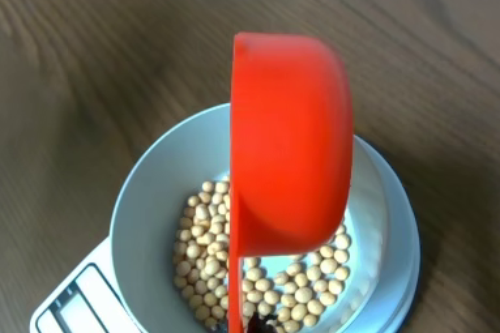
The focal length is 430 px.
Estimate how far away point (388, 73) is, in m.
0.28
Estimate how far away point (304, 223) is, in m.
0.11
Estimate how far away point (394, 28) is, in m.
0.30
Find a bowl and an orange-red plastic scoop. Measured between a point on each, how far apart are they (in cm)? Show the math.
Bowl: pixel (184, 159), depth ≈ 21.5 cm
Orange-red plastic scoop: pixel (291, 132), depth ≈ 10.3 cm
Offset in the image plane ≈ 3.9 cm
Depth offset = 21.5 - 10.3 = 11.2 cm
Distance = sqrt(offset in the image plane^2 + depth offset^2) = sqrt(3.9^2 + 11.2^2) = 11.9 cm
